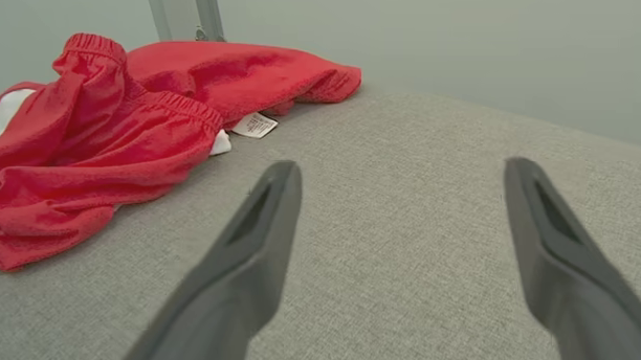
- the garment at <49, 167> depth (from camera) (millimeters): 344
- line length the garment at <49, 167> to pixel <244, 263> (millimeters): 305
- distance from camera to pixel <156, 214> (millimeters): 361
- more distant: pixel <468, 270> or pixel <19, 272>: pixel <19, 272>
